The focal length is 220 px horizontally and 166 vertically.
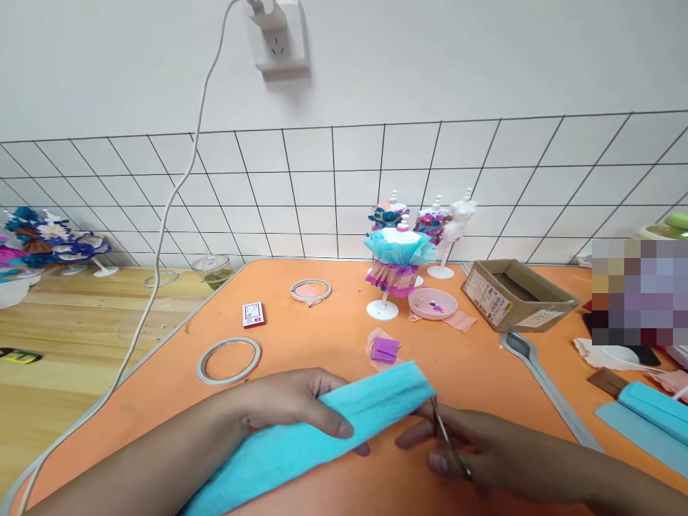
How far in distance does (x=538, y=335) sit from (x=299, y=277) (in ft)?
1.644

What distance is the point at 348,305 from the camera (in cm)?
47.1

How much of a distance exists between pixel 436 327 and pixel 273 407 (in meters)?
0.318

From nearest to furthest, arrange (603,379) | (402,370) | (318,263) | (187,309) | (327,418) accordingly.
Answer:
(327,418)
(402,370)
(603,379)
(187,309)
(318,263)

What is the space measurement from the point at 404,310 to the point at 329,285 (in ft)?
0.606

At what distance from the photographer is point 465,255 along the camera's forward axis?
2.013 feet

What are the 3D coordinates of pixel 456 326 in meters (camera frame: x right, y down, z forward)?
(0.206, 0.168, 0.411)

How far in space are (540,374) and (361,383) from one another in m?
0.293

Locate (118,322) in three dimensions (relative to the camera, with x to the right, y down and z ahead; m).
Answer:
(-0.521, 0.198, 0.497)

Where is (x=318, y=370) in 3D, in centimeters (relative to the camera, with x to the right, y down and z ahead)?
(-2.9, 16.6, 24.5)

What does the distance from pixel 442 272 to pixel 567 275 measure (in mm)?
287

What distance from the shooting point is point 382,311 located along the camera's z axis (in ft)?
1.466

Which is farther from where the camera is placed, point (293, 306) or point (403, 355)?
point (293, 306)

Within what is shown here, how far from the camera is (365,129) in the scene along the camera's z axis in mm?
437

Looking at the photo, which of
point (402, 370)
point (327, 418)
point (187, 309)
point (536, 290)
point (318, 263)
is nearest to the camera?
point (327, 418)

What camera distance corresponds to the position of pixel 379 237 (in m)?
0.330

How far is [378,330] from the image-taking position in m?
0.382

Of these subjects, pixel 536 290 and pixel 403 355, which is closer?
pixel 403 355

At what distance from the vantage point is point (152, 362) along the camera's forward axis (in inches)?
13.58

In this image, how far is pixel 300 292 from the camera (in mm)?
507

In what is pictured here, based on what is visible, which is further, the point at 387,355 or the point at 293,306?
the point at 293,306

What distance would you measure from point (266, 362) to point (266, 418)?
0.531 ft

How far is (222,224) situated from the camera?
0.618 m
